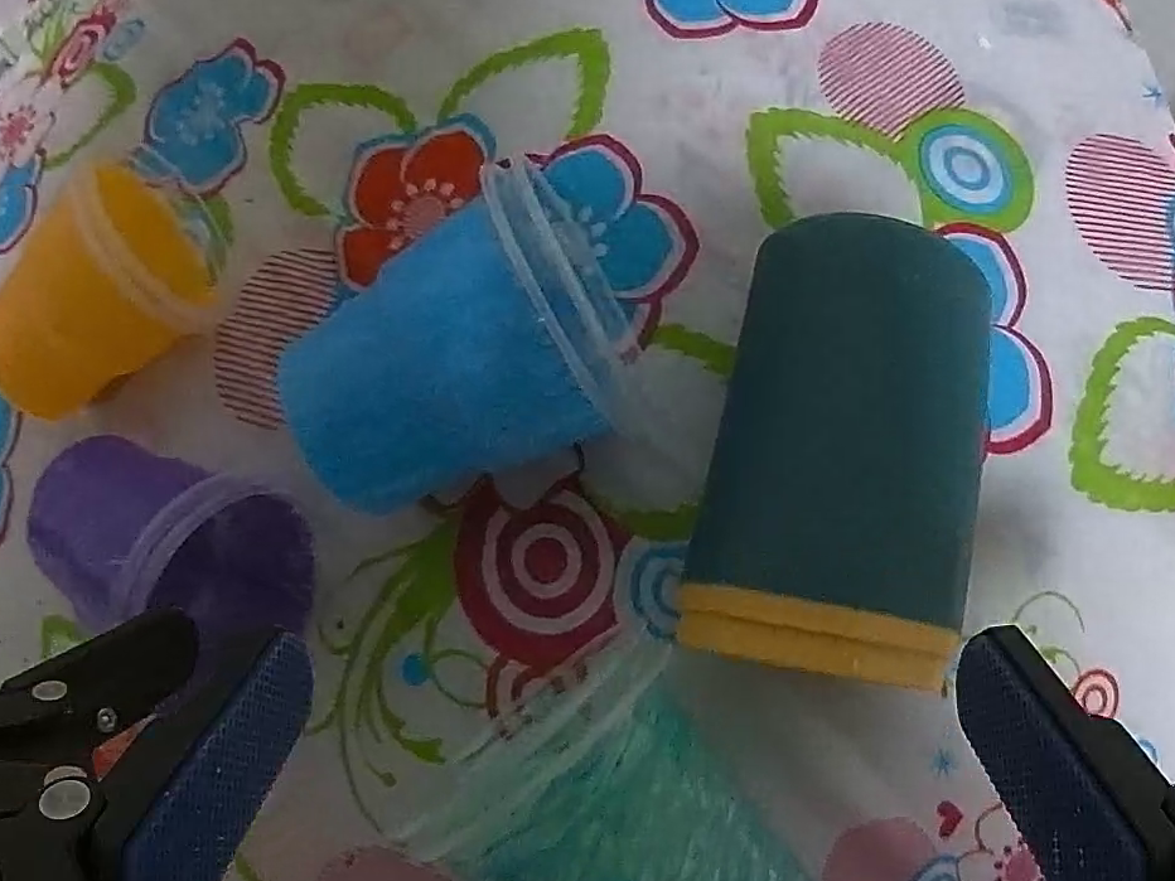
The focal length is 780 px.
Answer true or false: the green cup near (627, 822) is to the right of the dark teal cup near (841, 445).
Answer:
False
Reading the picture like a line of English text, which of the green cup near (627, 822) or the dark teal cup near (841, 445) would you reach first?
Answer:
The green cup
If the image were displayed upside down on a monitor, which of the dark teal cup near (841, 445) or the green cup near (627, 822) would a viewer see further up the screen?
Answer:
The green cup
